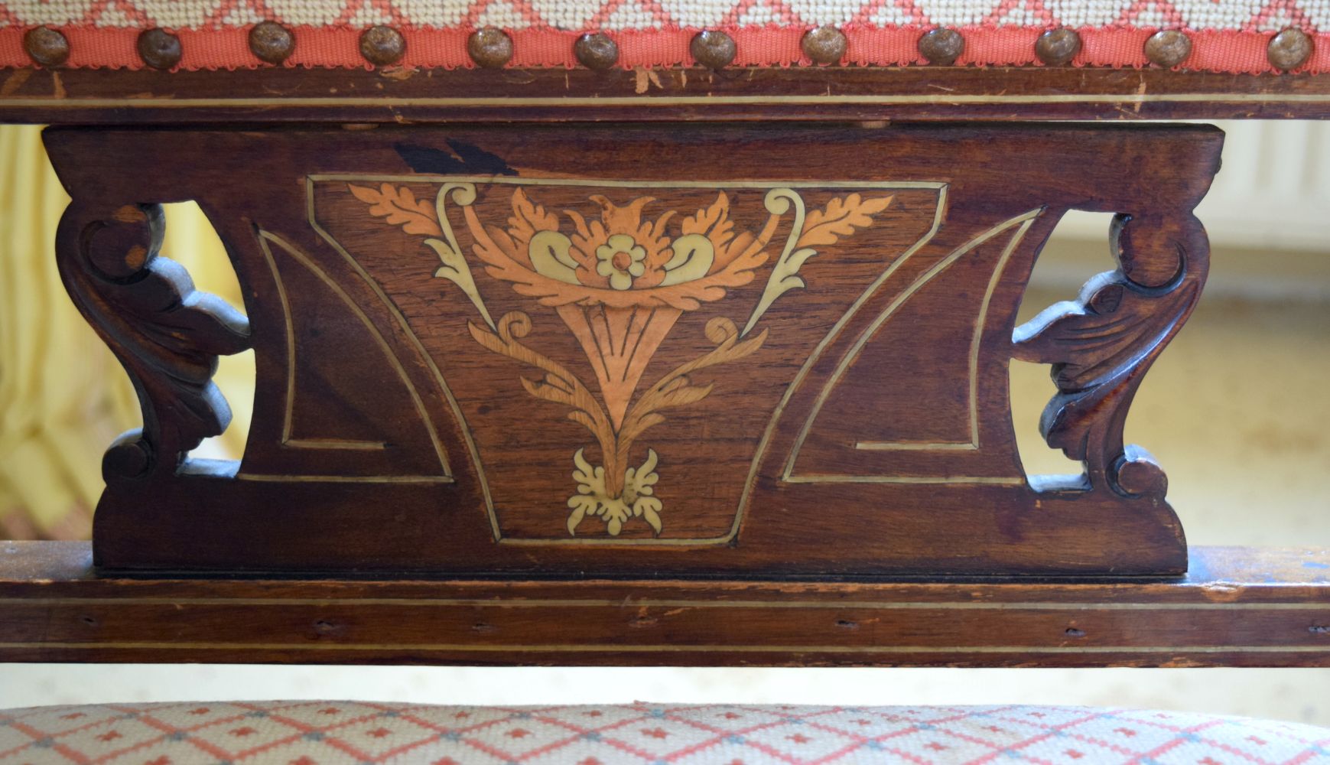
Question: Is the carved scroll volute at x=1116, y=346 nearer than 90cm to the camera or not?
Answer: Yep

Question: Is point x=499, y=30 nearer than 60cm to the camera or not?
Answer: Yep

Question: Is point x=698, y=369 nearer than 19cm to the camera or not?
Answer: Nope

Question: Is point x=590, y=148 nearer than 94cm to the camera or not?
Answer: Yep

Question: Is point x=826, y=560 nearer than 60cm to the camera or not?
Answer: Yep

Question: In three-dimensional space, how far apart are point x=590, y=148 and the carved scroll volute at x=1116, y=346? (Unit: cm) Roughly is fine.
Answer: 13

